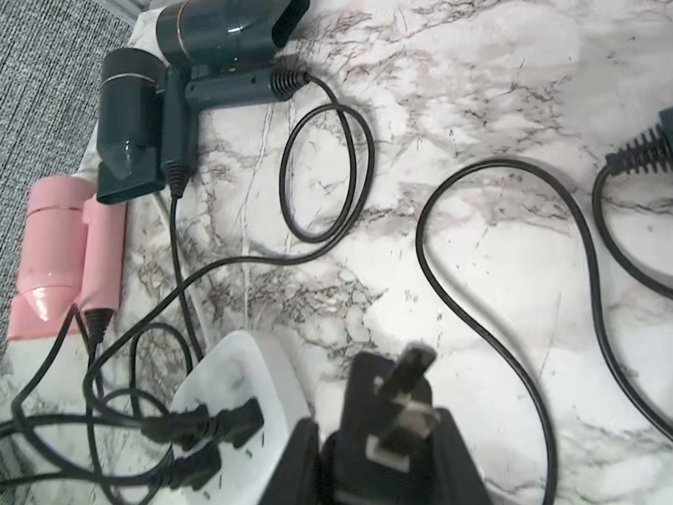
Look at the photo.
Which is at less depth: the spot at x=251, y=372 or the spot at x=311, y=153? Reply in plain English.
Answer:
Looking at the spot at x=251, y=372 and the spot at x=311, y=153, what sits nearer the lens is the spot at x=251, y=372.
Need to know the nearer one: the spot at x=114, y=439 or the spot at x=489, y=303. Reply in plain English.
Answer:
In the depth comparison of the spot at x=114, y=439 and the spot at x=489, y=303, the closer one is the spot at x=489, y=303.
Compute the depth of the spot at x=200, y=278 in camera coordinates. Answer in millimetres. Reply in plain English.
Answer:
From the viewpoint of this photo, the spot at x=200, y=278 is 409mm away.
